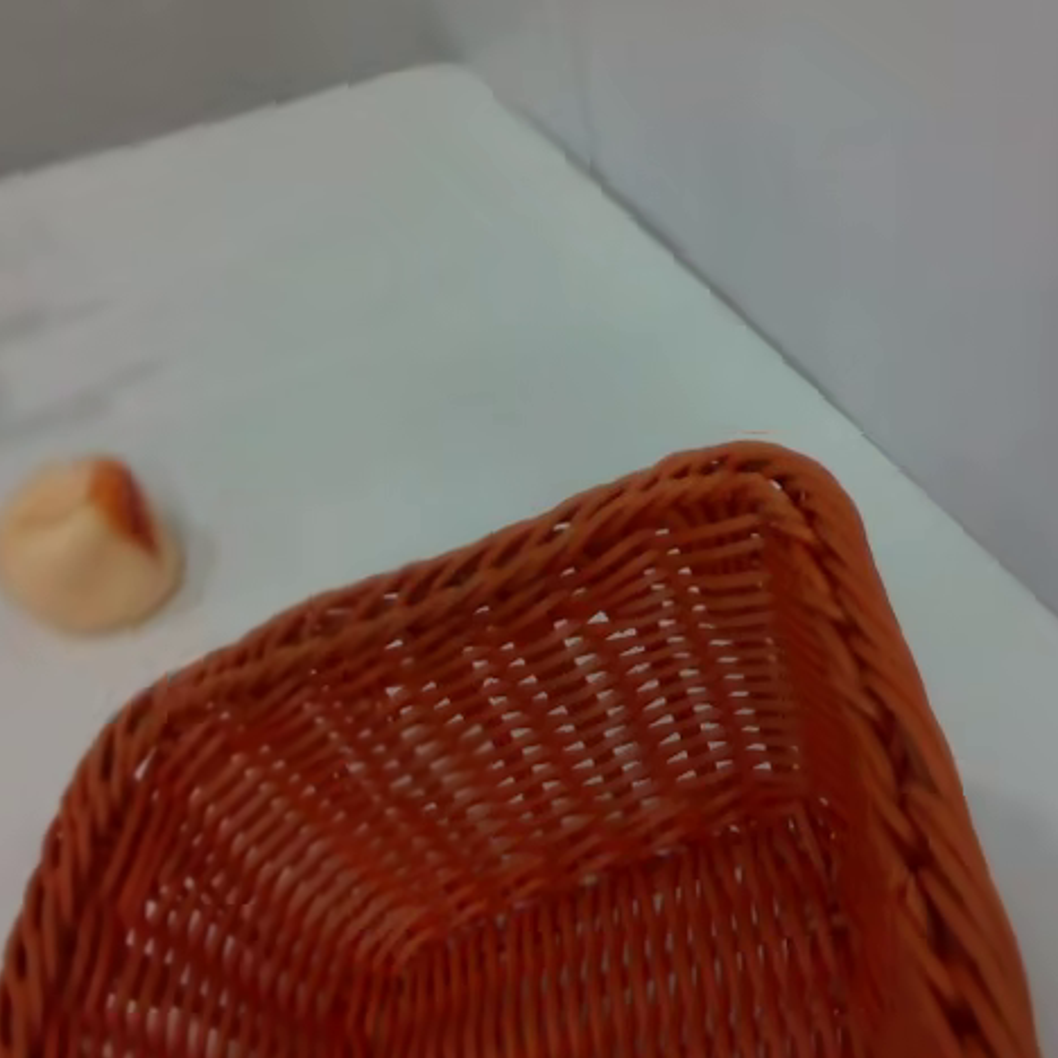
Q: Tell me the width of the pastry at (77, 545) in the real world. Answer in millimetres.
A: Approximately 52 millimetres.
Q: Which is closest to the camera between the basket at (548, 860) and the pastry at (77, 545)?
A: The basket.
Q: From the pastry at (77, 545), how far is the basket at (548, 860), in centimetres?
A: Approximately 18.4 centimetres.
